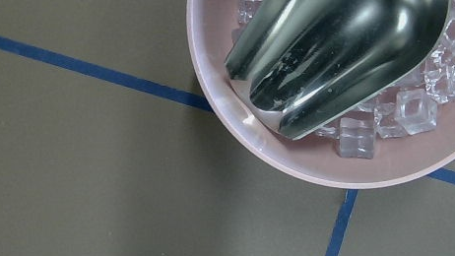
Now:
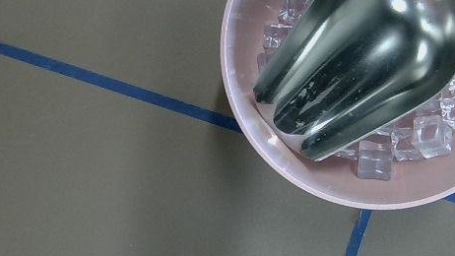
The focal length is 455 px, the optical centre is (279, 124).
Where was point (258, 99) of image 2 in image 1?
[231, 76]
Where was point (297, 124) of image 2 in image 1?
[275, 102]
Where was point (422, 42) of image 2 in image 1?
[403, 11]
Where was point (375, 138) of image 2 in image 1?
[357, 115]
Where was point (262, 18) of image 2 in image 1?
out of view
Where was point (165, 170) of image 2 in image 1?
[142, 156]
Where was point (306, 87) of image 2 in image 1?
[282, 61]
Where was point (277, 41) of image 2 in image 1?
[251, 16]
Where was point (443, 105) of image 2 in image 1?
[428, 79]
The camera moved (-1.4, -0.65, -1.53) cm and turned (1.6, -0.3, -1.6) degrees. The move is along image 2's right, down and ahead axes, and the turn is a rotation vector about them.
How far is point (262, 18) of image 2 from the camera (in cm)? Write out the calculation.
Match in image 1: out of view, so can't triangulate
Estimated depth ≈ 33.5 cm
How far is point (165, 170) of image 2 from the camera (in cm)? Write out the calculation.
Match in image 1: (142, 156)
Lens distortion: small
Corrected for the turn = (142, 156) rotated by (-1.6, 0.3, 1.6) degrees = (143, 165)
Shift in x = 143 - 165 = -22 px
Pixels from centre = 143 - 279 = -136 px
Depth = (focal length * move right - pixels from centre * move ahead) / shift = (455 * (-1.4) - (-136) * (-1.53)) / (-22) = (-637 - 208.08) / (-22) = -845.08 / (-22) = 38.4 cm
